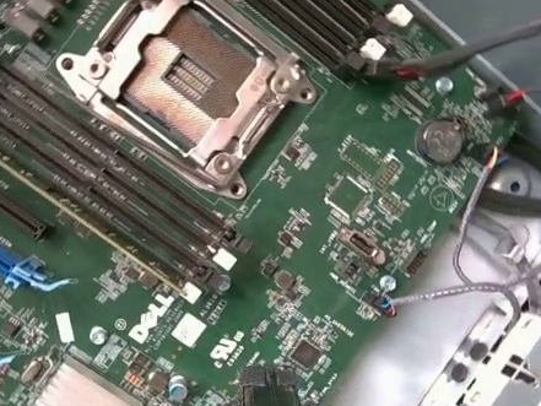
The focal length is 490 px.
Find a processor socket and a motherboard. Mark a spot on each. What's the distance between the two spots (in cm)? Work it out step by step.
Processor socket: pixel (179, 72), depth: about 22.0 cm
Motherboard: pixel (144, 180), depth: about 21.8 cm
Difference in the image plane: about 5.2 cm
Depth difference = 22.0 - 21.8 = 0.2 cm
Straight-line distance = sqrt(difference in the image plane^2 + depth difference^2) = sqrt(5.2^2 + 0.2^2) = 5.2 cm
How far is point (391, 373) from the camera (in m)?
0.259
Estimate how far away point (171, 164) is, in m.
0.223
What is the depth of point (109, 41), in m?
0.215
